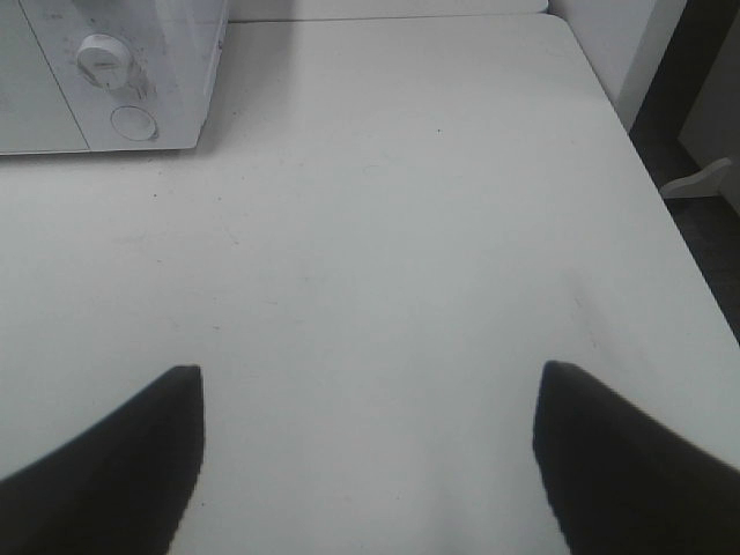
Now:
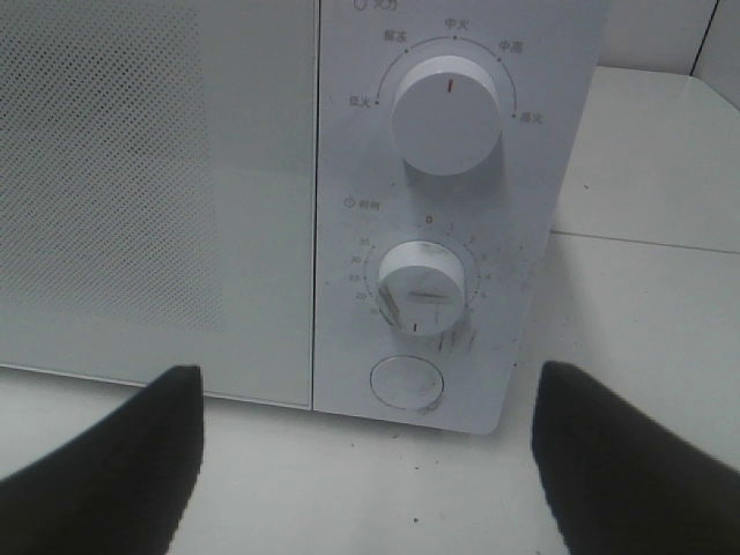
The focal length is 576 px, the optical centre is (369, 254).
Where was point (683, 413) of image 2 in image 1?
[331, 122]
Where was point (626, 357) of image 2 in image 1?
[309, 96]
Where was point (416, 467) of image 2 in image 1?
[160, 173]
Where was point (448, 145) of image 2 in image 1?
out of view
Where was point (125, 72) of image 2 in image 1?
out of view
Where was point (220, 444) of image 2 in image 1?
[41, 180]
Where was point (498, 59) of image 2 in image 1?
out of view
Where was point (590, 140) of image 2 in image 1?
out of view
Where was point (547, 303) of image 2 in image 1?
[269, 70]
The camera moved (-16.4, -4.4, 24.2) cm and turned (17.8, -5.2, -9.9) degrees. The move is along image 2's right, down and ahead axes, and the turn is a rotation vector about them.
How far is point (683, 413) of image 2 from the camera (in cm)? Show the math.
Match in image 1: (331, 122)
Lens distortion: small
Corrected for the turn = (331, 122) rotated by (-17.8, 5.2, 9.9) degrees = (391, 303)
Parallax in x = 391 - 683 = -292 px
Pixels from centre = 391 - 369 = 22 px
Depth = (focal length * move right - pixels from centre * move ahead) / parallax = (576 * (-16.4) - 22 * 24.2) / (-292) = (-9446.4 - 532.4) / (-292) = -9978.8 / (-292) = 34.2 cm
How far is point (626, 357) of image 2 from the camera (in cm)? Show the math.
Match in image 1: (309, 96)
Lens distortion: small
Corrected for the turn = (309, 96) rotated by (-17.8, 5.2, 9.9) degrees = (375, 275)
Parallax in x = 375 - 626 = -251 px
Pixels from centre = 375 - 369 = 6 px
Depth = (focal length * move right - pixels from centre * move ahead) / parallax = (576 * (-16.4) - 6 * 24.2) / (-251) = (-9446.4 - 145.2) / (-251) = -9591.6 / (-251) = 38.2 cm
